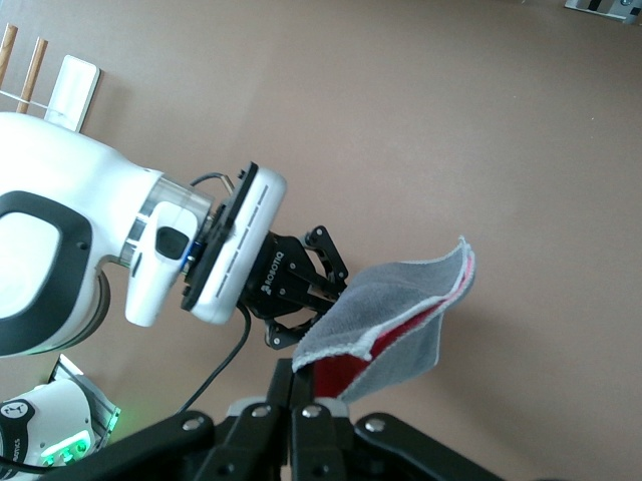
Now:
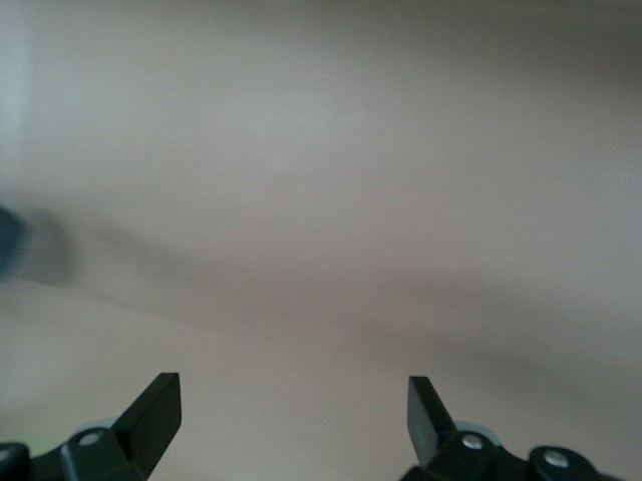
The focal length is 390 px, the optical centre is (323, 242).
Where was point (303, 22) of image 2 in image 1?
[582, 56]
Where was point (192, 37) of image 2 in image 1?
[446, 51]
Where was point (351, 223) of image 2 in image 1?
[585, 278]
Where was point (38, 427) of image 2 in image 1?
[164, 393]
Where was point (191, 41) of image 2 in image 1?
[444, 55]
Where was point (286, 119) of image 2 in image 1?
[534, 151]
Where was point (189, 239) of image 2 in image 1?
[385, 249]
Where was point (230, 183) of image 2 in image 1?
[449, 203]
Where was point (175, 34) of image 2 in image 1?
[428, 45]
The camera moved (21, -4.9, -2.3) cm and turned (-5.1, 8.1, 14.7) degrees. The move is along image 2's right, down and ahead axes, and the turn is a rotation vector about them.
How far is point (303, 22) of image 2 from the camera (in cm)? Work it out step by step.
In image 1: (582, 56)
Lens distortion: small
Without the rotation = (582, 56) rotated by (5.1, -8.1, -14.7) degrees = (464, -26)
Disparity in x = 464 - 303 = 161 px
Pixels from centre = 464 - 323 = 141 px
Depth = (focal length × move right - pixels from centre × move ahead) / disparity = (390 × 21 - 141 × (-2.3)) / 161 = (8190 - (-324.3)) / 161 = 8514.3 / 161 = 52.9 cm
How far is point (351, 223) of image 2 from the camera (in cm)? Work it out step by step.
In image 1: (585, 278)
Lens distortion: small
Without the rotation = (585, 278) rotated by (5.1, -8.1, -14.7) degrees = (509, 186)
Disparity in x = 509 - 351 = 158 px
Pixels from centre = 509 - 323 = 186 px
Depth = (focal length × move right - pixels from centre × move ahead) / disparity = (390 × 21 - 186 × (-2.3)) / 158 = (8190 - (-427.8)) / 158 = 8617.8 / 158 = 54.5 cm
